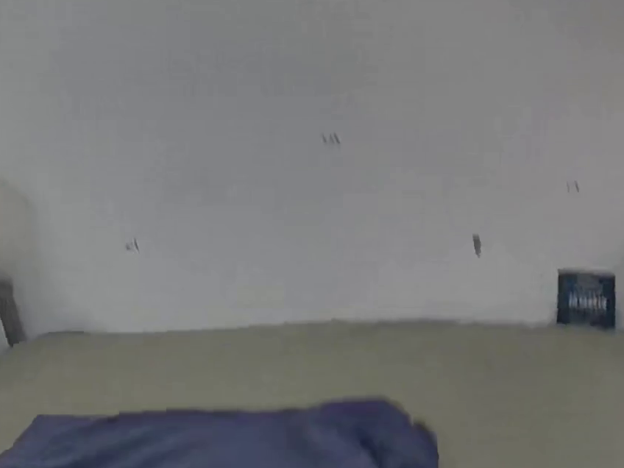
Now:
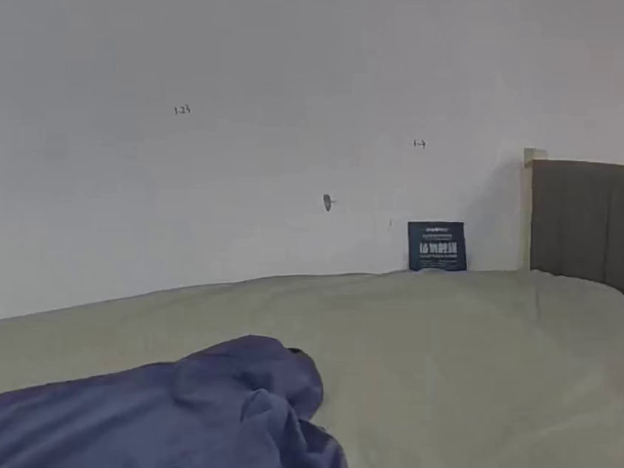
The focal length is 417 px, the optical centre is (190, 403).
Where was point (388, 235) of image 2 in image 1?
[538, 283]
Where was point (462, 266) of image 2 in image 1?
[611, 324]
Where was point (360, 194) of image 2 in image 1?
[511, 238]
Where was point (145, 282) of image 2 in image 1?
[289, 312]
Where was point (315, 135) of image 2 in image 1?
[466, 171]
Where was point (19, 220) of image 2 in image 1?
[170, 239]
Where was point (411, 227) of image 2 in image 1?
[561, 276]
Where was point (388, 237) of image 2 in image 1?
[537, 285]
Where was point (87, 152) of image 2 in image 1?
[237, 177]
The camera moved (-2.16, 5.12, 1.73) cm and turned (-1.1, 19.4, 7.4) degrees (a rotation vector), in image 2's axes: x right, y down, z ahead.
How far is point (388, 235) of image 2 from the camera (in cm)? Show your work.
In image 1: (538, 283)
Lens distortion: too large to triangulate
Depth by eye: about 100.1 cm
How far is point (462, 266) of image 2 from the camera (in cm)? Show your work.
In image 1: (611, 324)
Lens distortion: too large to triangulate
Depth by eye: about 99.1 cm
